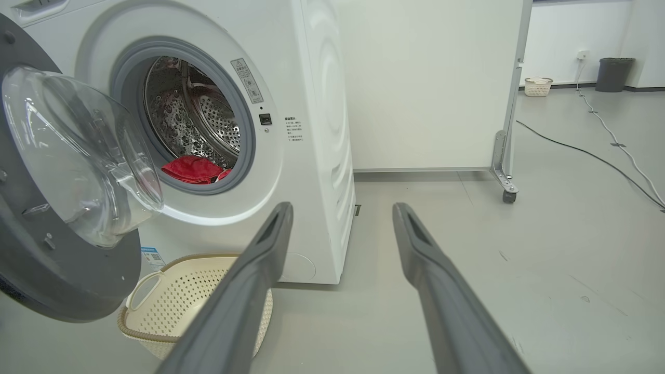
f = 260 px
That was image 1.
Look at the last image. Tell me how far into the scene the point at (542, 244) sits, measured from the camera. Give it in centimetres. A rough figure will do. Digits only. 73
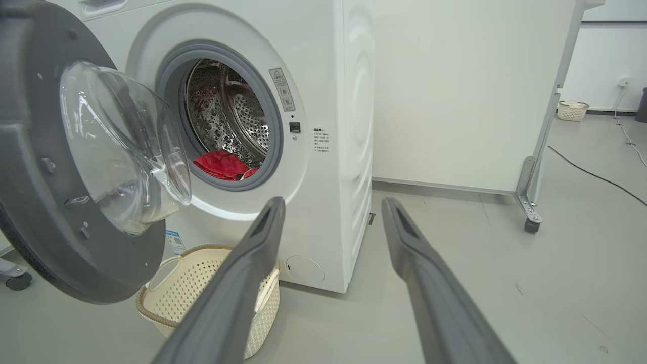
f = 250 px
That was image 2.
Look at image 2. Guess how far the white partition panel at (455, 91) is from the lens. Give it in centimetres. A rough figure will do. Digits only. 85
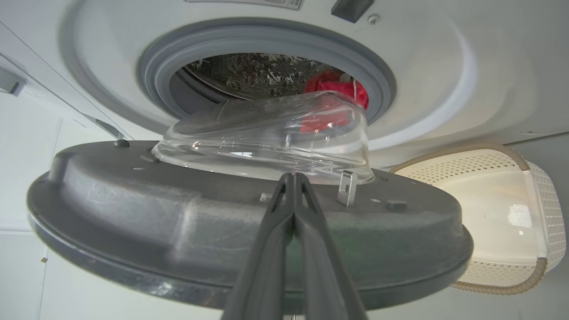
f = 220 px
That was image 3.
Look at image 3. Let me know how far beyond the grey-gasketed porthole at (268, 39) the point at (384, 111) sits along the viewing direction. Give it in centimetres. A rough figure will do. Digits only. 9
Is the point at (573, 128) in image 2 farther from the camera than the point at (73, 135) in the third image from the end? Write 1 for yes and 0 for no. 1
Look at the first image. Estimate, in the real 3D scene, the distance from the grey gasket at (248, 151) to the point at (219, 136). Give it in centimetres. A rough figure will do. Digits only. 21
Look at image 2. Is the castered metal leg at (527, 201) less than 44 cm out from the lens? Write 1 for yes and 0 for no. 0
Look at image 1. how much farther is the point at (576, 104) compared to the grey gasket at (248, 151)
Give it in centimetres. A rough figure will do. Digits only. 141
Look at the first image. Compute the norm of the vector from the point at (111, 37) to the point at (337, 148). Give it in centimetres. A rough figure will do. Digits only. 49
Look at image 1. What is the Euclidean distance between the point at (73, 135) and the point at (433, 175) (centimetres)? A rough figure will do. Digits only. 121
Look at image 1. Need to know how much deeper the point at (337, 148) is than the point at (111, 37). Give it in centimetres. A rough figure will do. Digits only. 22
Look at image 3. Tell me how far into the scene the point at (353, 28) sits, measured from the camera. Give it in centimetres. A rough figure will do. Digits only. 15
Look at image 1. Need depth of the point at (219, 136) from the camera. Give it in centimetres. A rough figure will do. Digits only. 67
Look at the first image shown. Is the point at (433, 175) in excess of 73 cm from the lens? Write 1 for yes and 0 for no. 1
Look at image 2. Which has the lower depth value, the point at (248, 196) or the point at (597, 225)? point at (248, 196)
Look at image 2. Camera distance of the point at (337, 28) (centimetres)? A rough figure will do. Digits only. 37
